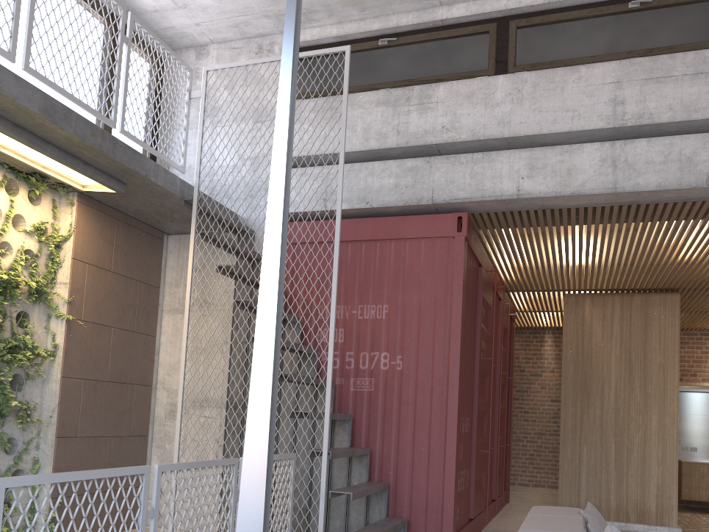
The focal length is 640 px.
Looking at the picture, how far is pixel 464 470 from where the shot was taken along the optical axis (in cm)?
602

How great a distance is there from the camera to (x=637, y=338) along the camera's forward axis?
8.71 metres

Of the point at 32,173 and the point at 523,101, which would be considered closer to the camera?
the point at 32,173

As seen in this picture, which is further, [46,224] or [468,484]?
[468,484]

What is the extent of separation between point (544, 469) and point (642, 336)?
472 centimetres

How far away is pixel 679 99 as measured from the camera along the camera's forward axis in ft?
18.0

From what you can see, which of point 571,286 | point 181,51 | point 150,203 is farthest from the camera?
point 571,286

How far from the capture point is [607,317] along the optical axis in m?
8.91

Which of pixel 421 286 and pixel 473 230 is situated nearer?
pixel 421 286

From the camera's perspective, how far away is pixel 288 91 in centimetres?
211

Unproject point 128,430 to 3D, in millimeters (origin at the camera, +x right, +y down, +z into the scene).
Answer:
(-2165, 1565, 5986)

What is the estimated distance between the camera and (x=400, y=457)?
5610 mm

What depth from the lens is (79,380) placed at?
5452 millimetres

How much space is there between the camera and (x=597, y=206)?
579cm

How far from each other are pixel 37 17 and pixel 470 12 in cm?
372

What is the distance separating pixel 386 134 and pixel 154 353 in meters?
3.13

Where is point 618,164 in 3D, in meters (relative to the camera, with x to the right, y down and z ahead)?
(2.18, -0.82, 5.51)

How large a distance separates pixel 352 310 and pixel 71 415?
2.64 metres

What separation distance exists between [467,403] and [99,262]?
3.66 meters

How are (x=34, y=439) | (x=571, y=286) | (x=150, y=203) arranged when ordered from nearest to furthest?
(x=34, y=439)
(x=150, y=203)
(x=571, y=286)

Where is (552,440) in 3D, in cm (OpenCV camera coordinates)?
(393, 343, 1239)

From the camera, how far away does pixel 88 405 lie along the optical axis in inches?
218

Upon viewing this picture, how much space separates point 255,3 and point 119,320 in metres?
3.24
